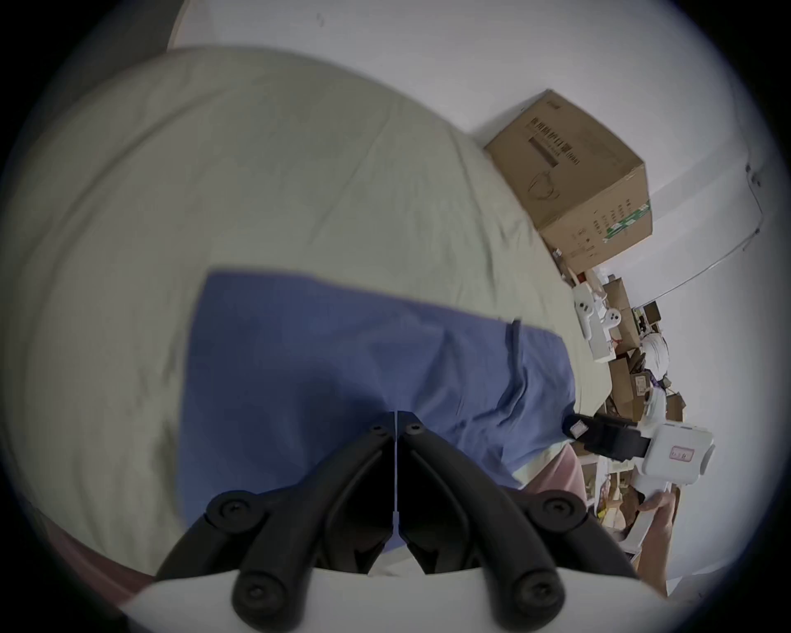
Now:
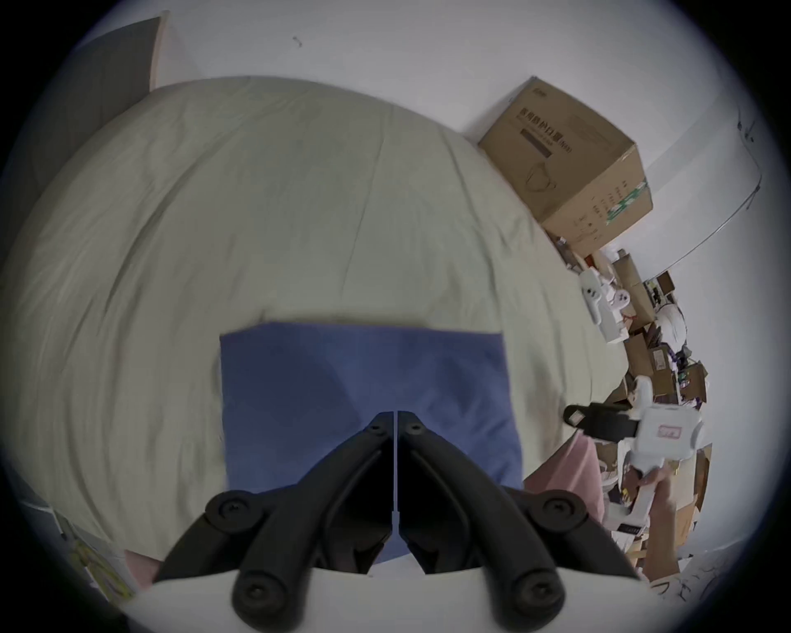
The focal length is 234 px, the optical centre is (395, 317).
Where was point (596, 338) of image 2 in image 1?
[585, 354]
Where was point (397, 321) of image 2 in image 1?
[378, 283]
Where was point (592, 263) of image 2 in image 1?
[585, 280]
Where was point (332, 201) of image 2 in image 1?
[324, 153]
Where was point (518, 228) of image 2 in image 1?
[517, 228]
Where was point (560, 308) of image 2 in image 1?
[555, 314]
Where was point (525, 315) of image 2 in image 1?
[521, 311]
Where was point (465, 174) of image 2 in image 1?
[469, 167]
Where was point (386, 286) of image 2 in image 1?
[370, 243]
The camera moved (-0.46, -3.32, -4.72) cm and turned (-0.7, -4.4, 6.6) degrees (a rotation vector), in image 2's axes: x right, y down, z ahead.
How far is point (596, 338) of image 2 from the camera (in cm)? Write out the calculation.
Same point in image 1: (585, 354)
Lens distortion: too large to triangulate
Estimated depth ≈ 51.3 cm
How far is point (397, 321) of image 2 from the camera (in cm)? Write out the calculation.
Same point in image 1: (378, 283)
Lens distortion: small
Without the rotation = (378, 283) rotated by (0.7, 4.4, -6.6) degrees = (392, 281)
Parallax in y = 281 - 321 = -40 px
Pixels from centre = 281 - 317 = -36 px
Depth = (focal length × move down - pixels from centre × move ahead) / parallax = (234 × (-3.32) - (-36) × (-4.72)) / (-40) = (-776.88 - 169.92) / (-40) = -946.8 / (-40) = 23.7 cm
